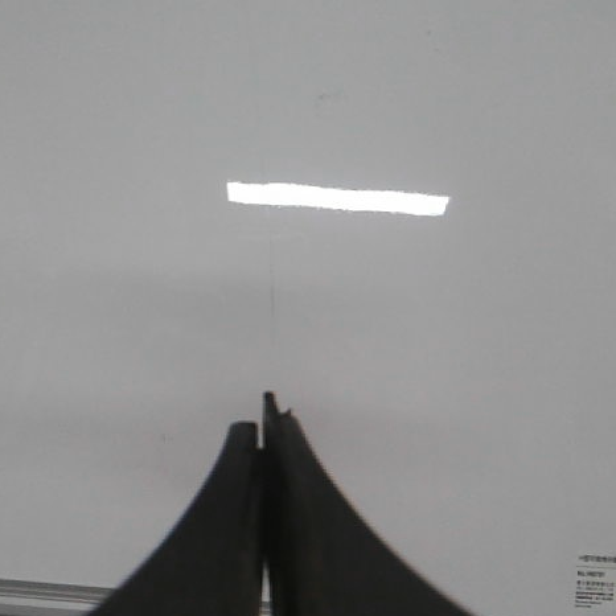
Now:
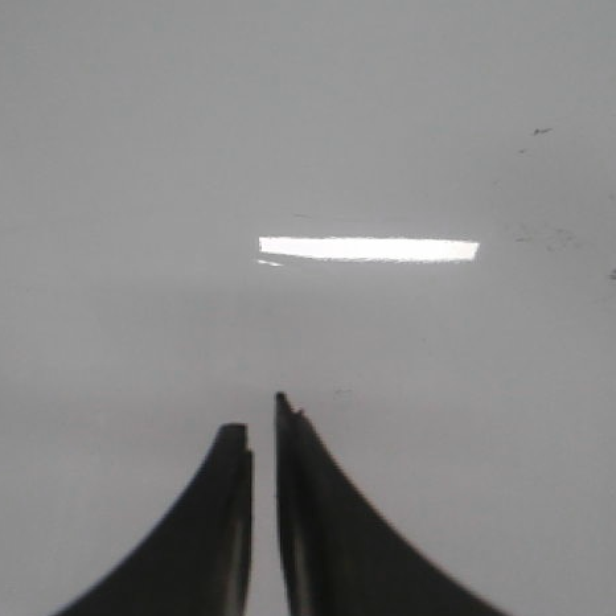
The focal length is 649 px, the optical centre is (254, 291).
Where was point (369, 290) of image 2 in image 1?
out of view
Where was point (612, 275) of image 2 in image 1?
out of view
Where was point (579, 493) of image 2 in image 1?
[600, 223]
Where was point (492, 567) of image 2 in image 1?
[492, 310]
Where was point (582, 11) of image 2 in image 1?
out of view
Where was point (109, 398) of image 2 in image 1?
[36, 99]
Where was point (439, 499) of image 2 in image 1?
[435, 228]
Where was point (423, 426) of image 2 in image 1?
[421, 140]
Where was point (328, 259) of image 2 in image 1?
out of view
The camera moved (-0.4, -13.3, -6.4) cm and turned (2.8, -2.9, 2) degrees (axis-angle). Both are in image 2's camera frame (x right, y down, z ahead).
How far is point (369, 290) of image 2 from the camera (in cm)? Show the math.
In image 1: out of view, so can't triangulate
Estimated depth ≈ 36.5 cm
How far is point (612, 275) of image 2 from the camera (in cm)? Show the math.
In image 1: out of view, so can't triangulate
Estimated depth ≈ 35.5 cm
